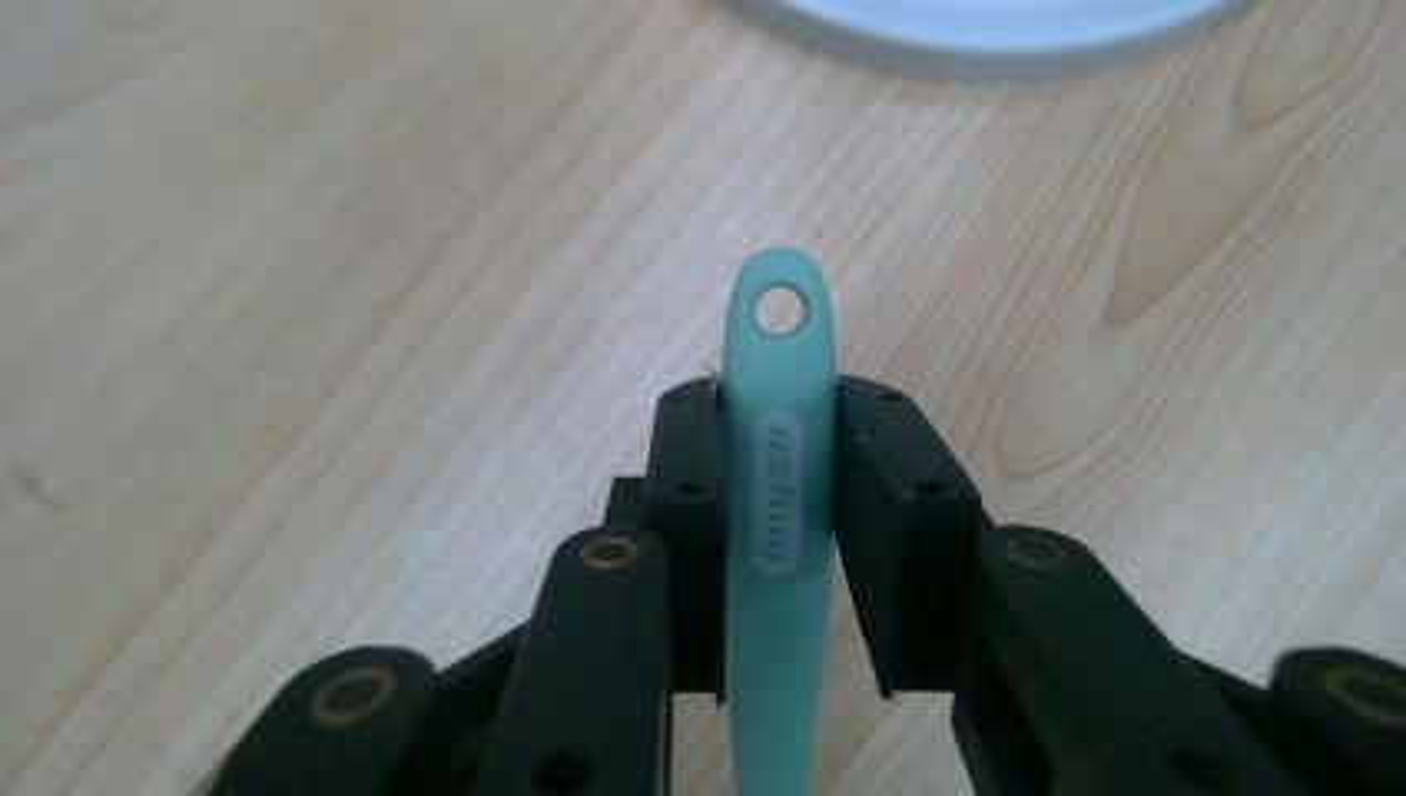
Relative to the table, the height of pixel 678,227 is 0.0 cm.
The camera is 16.2 cm above the table.
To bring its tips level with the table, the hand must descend 4.8 cm.
